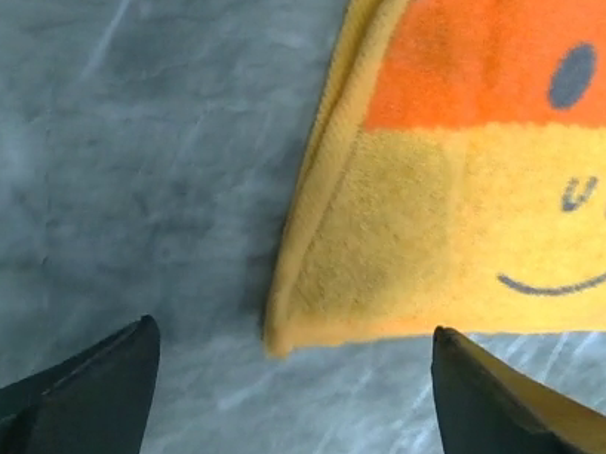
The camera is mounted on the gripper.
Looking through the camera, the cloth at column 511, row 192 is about 19cm away.
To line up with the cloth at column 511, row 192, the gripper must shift right.
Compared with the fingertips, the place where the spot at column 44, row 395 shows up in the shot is lower.
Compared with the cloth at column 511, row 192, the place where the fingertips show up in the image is lower.
